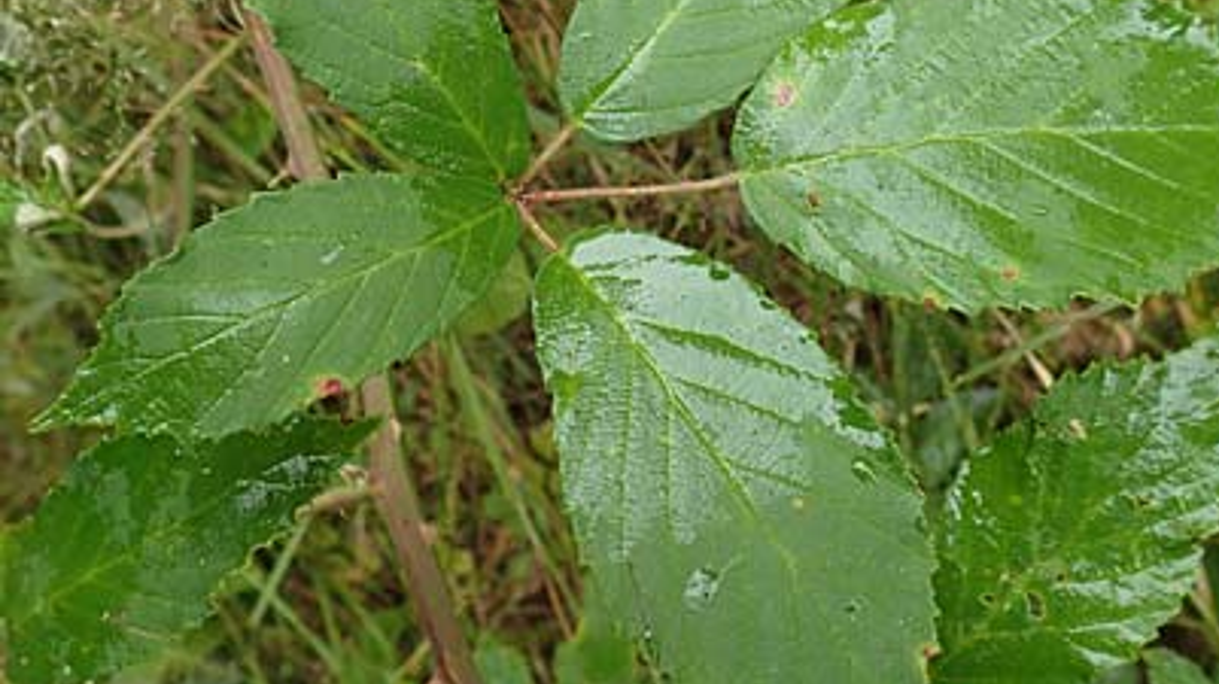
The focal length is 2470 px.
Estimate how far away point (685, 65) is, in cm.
39.6
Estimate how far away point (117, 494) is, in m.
0.43
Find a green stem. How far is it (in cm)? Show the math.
Position in the image: (630, 190)
Edges: (518, 199), (740, 180)
Size in pixels = √((740 − 518)² + (199 − 180)²) = 223 px
Actual size ≈ 3.6 cm
Distance = focal length × actual size / size in pixels = 2470 × 3.6 / 223 = 39.9 cm
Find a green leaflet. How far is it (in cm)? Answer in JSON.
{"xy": [1010, 141], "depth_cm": 38.5}
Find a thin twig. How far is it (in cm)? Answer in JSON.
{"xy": [393, 463], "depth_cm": 43.3}
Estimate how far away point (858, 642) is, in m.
0.37
